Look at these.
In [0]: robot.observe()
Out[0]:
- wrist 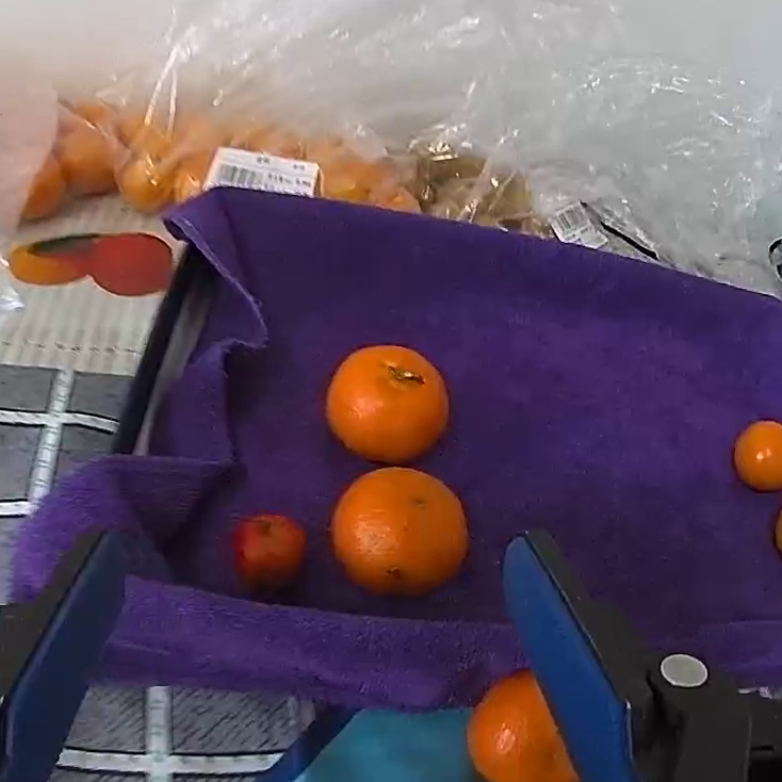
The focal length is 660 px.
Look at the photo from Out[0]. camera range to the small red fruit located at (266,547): 184 mm
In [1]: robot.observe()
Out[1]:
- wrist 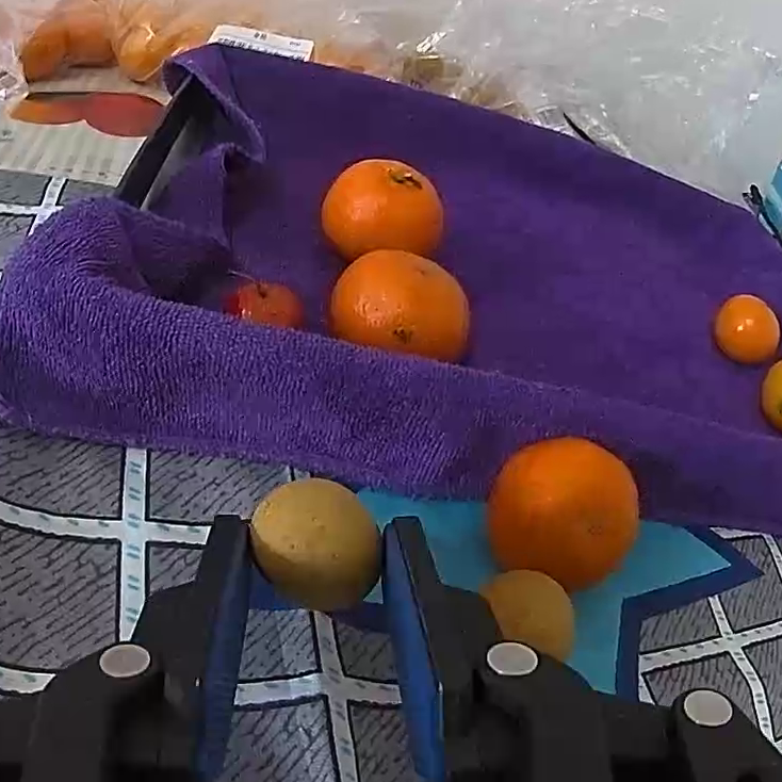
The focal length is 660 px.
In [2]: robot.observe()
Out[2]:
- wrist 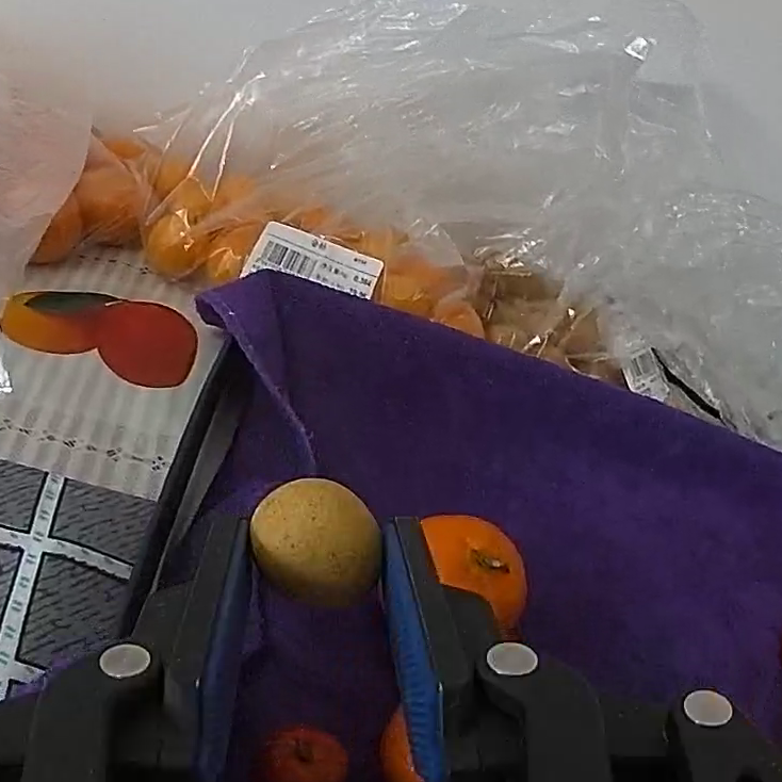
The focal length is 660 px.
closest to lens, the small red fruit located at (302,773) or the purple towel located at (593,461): the small red fruit
